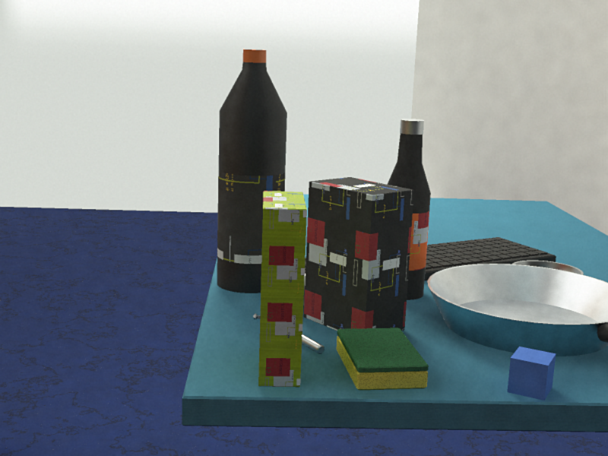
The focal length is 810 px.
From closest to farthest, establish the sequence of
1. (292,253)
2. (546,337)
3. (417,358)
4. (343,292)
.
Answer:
1. (292,253)
2. (417,358)
3. (546,337)
4. (343,292)

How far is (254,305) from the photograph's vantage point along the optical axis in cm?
101.4

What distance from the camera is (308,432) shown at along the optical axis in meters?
2.399

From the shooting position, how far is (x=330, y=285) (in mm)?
931

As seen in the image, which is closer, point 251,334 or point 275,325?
point 275,325

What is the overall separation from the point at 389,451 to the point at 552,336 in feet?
5.040

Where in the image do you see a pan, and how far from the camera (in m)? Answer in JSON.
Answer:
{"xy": [526, 303], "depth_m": 1.049}

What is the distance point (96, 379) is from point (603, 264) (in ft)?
6.242

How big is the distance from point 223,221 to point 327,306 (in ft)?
0.664

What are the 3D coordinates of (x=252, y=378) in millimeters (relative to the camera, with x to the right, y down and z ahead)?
(-50, 146, 793)

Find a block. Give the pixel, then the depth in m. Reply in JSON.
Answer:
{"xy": [531, 373], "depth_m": 0.767}

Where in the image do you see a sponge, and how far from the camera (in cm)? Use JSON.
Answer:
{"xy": [381, 359], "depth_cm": 78.7}

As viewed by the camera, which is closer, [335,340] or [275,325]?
[275,325]

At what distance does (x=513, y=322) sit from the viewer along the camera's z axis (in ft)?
2.814

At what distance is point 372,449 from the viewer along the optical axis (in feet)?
7.589

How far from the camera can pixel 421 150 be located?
3.404 feet

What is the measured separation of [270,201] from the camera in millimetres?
766

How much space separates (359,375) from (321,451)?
5.243 feet

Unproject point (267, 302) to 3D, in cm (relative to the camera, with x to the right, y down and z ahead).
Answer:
(-3.4, 6.9, 75.5)

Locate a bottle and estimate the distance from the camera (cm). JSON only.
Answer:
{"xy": [248, 171], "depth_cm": 102.6}

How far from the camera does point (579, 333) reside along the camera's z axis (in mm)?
858
